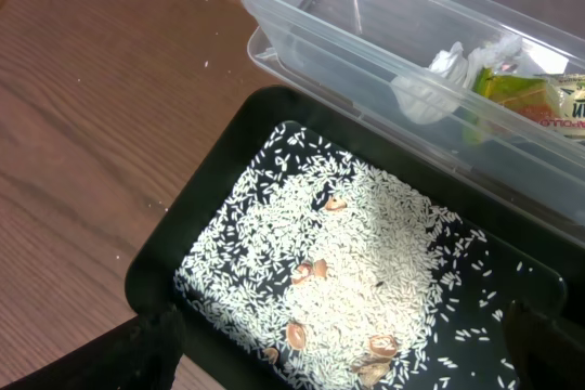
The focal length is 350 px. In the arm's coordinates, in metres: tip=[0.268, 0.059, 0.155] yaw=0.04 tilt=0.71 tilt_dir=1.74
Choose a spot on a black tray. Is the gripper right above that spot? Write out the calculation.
Black tray: pixel (276, 106)
Going straight down, the gripper lands at: (364, 298)
Offset right in the image ≈ -0.065 m
Offset up in the image ≈ 0.144 m
Image right, in the arm's axes = (cos(yaw), sin(yaw)) = (cos(0.04), sin(0.04)) = (0.999, 0.040)
Image up, in the arm's axes = (-sin(yaw), cos(yaw)) = (-0.040, 0.999)
Move = offset right × image right + offset up × image up = -0.065 × (0.999, 0.040) + 0.144 × (-0.040, 0.999) = (-0.071, 0.141) m
Goal = tip + move = (0.268, 0.059) + (-0.071, 0.141) = (0.197, 0.200) m
Length of the move = √((-0.071)² + 0.141²) = 0.158 m
Lined up (within 0.02 m)? 0.158 ≥ 0.02, so no
